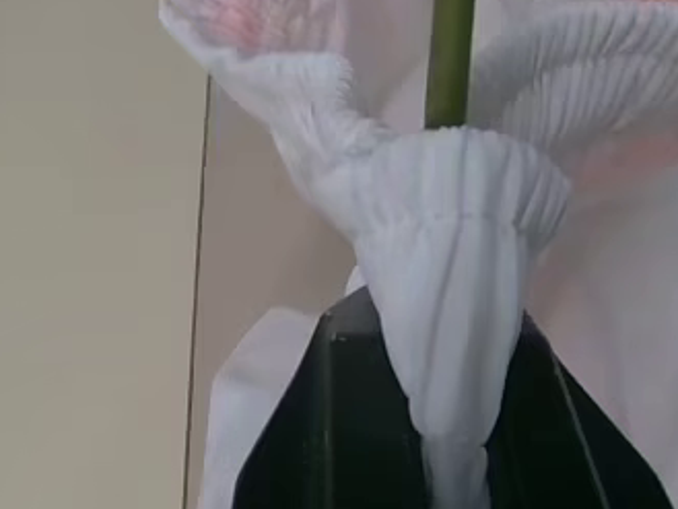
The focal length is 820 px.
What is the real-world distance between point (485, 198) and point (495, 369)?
0.046 ft

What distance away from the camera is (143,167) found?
36.3 centimetres

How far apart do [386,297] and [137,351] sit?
26.7 cm

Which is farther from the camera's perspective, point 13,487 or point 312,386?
point 13,487

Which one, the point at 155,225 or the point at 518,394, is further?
the point at 155,225

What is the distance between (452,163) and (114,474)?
0.874 feet

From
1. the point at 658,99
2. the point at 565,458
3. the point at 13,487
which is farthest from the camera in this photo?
the point at 13,487

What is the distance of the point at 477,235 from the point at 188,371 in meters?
0.251

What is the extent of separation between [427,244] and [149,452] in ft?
0.830

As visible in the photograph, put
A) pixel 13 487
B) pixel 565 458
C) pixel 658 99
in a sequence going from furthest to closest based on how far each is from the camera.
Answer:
pixel 13 487 > pixel 658 99 > pixel 565 458

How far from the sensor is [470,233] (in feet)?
0.215

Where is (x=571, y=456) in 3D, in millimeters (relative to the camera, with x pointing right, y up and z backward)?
(18, -16, -62)

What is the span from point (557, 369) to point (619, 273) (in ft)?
0.575

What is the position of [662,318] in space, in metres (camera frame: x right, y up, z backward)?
(0.090, -0.018, -0.224)

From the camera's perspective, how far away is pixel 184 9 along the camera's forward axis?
4.44 inches

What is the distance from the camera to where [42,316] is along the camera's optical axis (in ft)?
1.157

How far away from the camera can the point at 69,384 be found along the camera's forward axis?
0.330 meters

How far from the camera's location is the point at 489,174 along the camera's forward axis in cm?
6.6

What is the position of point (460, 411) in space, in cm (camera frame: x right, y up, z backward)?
(1.0, -1.3, -6.5)

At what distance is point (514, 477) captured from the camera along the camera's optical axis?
61 millimetres

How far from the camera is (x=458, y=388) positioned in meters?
0.065

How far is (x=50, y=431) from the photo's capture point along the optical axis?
0.325m
